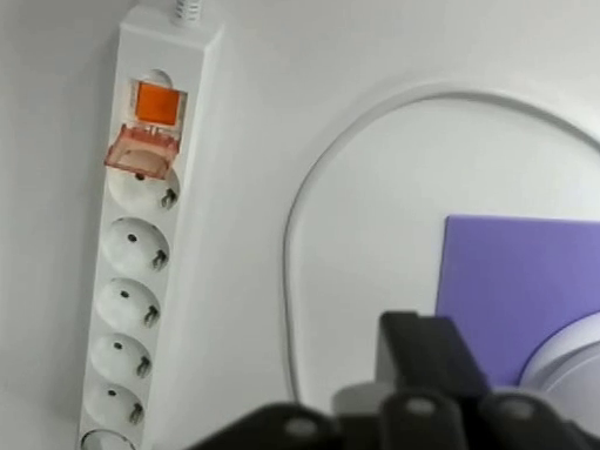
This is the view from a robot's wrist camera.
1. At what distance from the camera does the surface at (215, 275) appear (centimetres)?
53.4 centimetres, roughly.
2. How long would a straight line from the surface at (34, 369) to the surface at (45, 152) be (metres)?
0.172 metres
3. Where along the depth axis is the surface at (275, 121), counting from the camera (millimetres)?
It's roughly 478 millimetres from the lens.
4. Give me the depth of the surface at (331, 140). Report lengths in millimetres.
Somewhere near 480 millimetres.
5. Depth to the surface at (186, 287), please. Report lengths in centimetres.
That's 54.2 centimetres.
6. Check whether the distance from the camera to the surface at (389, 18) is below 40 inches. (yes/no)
yes
